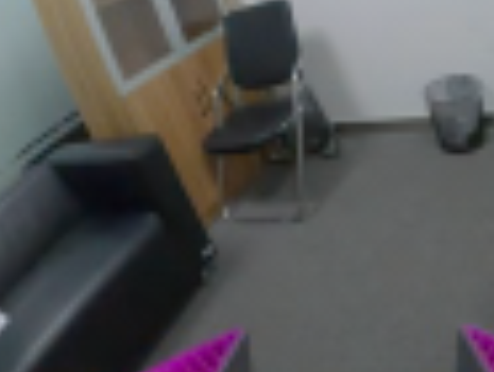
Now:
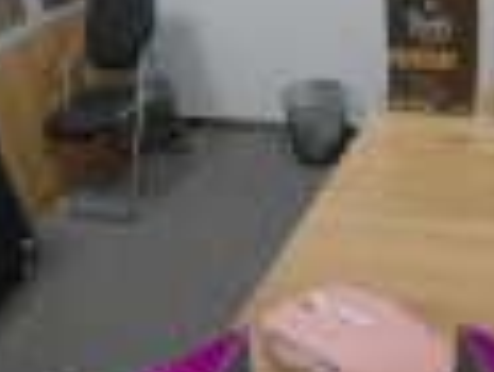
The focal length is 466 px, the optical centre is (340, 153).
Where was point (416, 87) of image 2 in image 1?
out of view
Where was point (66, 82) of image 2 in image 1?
[216, 104]
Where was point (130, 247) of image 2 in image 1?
[304, 241]
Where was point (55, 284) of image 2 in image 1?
[237, 283]
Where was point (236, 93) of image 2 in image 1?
[375, 97]
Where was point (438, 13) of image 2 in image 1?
out of view
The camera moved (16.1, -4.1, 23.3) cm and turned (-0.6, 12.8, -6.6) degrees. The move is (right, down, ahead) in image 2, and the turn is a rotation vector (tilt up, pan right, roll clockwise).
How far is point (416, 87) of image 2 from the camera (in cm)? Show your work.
In image 1: out of view, so can't triangulate
Depth by eye: about 49.6 cm
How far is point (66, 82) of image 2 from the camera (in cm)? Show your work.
In image 1: (216, 104)
Lens distortion: too large to triangulate
Depth by eye: about 173.5 cm
